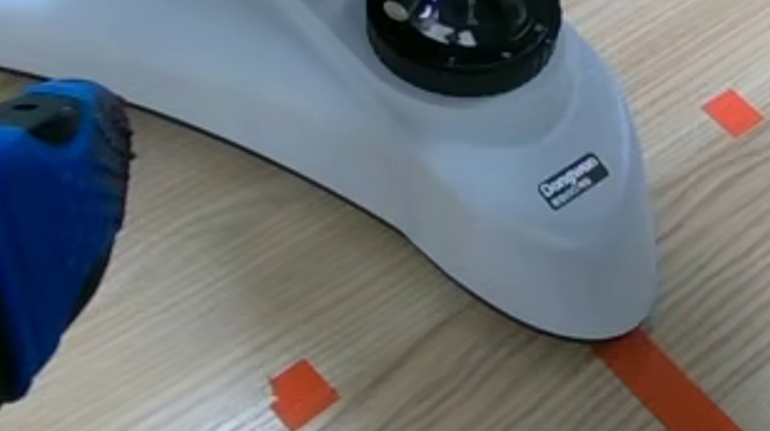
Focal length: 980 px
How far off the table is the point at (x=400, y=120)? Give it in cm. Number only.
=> 6.7
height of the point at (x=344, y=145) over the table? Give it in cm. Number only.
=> 4.6
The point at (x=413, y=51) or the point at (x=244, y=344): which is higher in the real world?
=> point at (x=413, y=51)
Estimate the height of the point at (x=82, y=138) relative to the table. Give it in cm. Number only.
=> 22.3
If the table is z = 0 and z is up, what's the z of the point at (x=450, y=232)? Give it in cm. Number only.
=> 4.2
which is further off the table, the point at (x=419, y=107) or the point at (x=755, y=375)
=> point at (x=419, y=107)
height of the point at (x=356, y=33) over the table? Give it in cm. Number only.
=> 7.5
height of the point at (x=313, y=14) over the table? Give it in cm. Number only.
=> 7.4
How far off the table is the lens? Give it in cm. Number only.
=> 31.0
